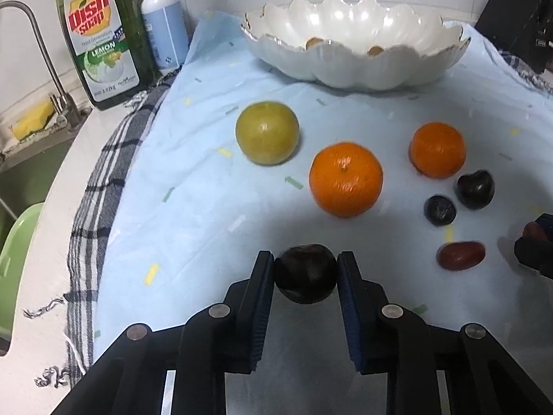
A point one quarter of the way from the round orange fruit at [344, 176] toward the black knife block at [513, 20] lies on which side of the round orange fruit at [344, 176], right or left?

right

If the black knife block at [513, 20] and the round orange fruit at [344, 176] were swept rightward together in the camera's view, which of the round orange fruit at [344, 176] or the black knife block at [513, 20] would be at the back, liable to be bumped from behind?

the round orange fruit

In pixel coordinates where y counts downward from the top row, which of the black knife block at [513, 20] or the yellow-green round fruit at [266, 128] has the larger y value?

the yellow-green round fruit

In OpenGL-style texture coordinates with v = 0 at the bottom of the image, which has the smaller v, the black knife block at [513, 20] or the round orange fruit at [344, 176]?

the round orange fruit

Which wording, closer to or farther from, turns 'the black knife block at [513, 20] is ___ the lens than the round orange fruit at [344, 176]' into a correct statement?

farther from

